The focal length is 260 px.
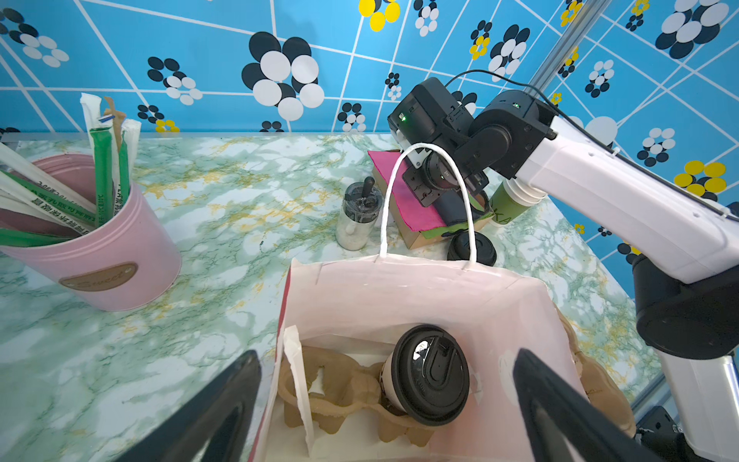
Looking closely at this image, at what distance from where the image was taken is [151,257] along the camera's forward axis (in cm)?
30.9

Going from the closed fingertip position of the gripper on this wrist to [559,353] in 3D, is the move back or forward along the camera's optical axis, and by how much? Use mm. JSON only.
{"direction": "forward", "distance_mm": 100}

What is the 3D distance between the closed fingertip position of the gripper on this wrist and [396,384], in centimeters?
20.2

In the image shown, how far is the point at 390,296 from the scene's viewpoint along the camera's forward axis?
239 mm

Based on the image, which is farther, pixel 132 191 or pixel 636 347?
pixel 636 347

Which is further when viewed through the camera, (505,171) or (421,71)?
(421,71)

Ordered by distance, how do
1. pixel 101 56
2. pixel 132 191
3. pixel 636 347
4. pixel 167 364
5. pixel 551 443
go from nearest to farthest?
pixel 551 443 → pixel 132 191 → pixel 167 364 → pixel 101 56 → pixel 636 347

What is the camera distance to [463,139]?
0.290 m

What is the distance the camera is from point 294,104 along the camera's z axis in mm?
584

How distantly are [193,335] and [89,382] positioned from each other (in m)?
0.096

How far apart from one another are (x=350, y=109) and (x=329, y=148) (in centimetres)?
11.4

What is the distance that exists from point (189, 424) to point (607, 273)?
85.4 centimetres

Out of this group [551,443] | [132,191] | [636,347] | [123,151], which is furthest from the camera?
[636,347]

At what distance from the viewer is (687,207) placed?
231 millimetres

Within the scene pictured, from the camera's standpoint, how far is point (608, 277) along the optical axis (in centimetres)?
64.8

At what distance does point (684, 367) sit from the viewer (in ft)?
0.898

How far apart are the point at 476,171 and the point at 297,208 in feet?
1.118

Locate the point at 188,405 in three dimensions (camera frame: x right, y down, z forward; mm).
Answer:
(-50, 45, 65)

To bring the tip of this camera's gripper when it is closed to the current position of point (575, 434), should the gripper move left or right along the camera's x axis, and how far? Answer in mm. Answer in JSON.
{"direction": "right", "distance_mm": 48}

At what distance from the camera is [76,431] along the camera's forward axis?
0.884 feet

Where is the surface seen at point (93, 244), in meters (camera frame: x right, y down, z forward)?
(-0.272, 0.027, 0.241)

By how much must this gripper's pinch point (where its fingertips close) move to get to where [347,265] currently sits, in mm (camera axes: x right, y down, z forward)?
(-26, -17, 88)

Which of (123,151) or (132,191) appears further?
(132,191)

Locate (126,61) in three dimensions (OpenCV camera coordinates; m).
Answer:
(-0.426, -0.234, 0.423)

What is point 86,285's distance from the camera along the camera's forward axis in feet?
0.882

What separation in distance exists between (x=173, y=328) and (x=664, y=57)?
104.9 centimetres

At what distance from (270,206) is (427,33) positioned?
0.483 metres
